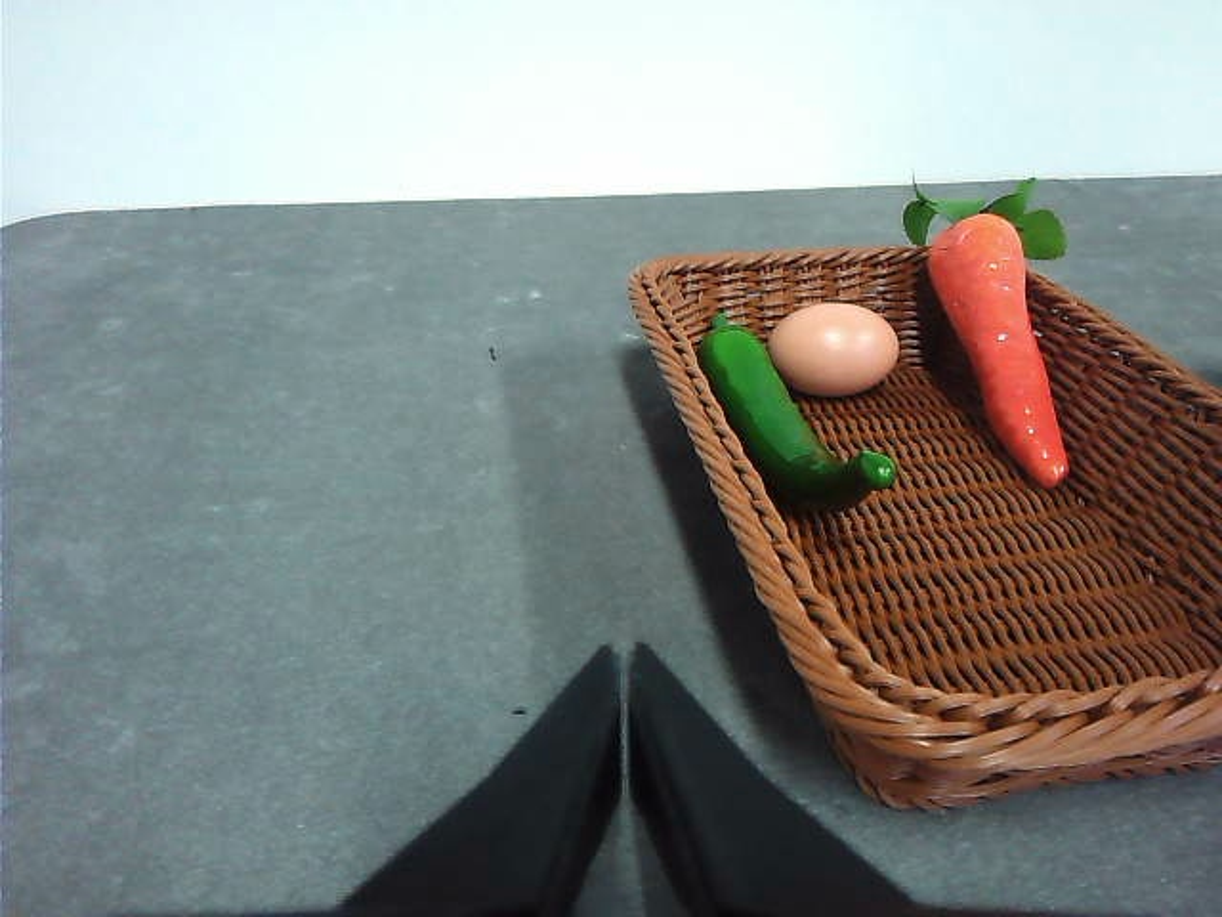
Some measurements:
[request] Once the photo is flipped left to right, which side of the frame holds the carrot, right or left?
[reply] left
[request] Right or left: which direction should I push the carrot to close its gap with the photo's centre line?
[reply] left
